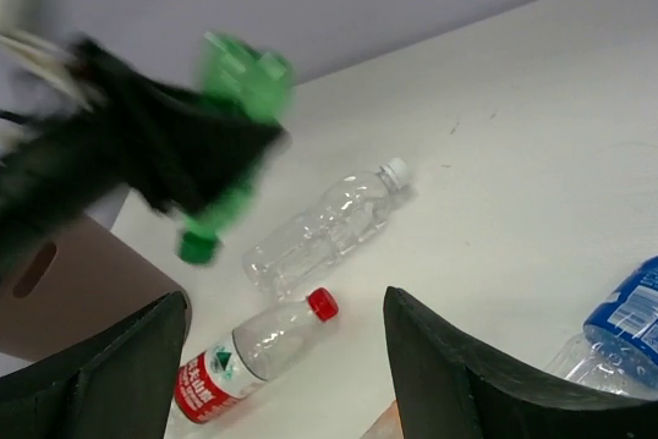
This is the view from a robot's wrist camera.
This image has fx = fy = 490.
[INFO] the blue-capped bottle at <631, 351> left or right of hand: Right
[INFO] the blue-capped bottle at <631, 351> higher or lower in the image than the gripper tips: Lower
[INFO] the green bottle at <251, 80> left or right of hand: Left
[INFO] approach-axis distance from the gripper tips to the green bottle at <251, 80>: 18 cm
